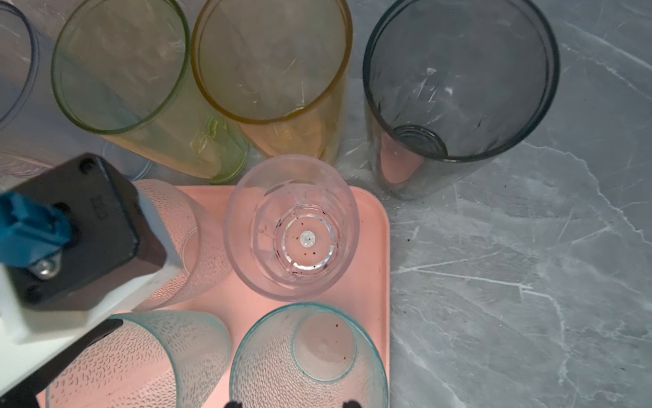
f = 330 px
(1) In the actual world, the spot at <30, 390> is how far from the spot at <67, 136>? Report lengths in centimeters.
Solution: Best guess: 16.6 centimeters.
(2) In the actual world, the spot at <564, 249> is how far from the spot at <220, 302>? Report lengths in centimeters.
Solution: Best guess: 28.3 centimeters.
(3) In the actual world, the spot at <415, 202> is how far from the spot at <563, 361>? Report lengths in centimeters.
Solution: Best guess: 15.5 centimeters.
(4) Has the spot at <220, 302> got more than 40 centimeters of space between it and the camera? Reply YES or NO.
Solution: NO
(5) How far away does the spot at <30, 390> sit from the point where this was shot? Report lengths in centimeters.
Solution: The camera is 10.9 centimeters from the spot at <30, 390>.
(6) Depth of the spot at <392, 135> from the viewer? Report lengths in centimeters.
Solution: I'd say 15.7 centimeters.
(7) Estimate depth: the spot at <563, 361>. Report lengths in centimeters.
Solution: 25.9 centimeters from the camera.
(8) How far is the spot at <415, 202> from where the picture was taken? Report lengths in centimeters.
Solution: 29.1 centimeters or so.
